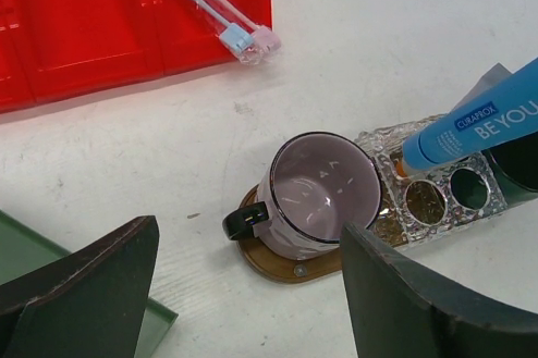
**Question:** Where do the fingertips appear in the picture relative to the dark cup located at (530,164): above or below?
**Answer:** below

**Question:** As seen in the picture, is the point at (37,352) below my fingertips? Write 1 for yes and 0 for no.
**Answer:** 1

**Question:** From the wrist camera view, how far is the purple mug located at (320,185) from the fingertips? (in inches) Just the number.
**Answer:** 10.2

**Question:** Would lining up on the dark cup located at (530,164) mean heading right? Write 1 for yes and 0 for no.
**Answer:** 1

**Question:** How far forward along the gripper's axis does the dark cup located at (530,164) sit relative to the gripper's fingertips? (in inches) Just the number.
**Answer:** 7.7

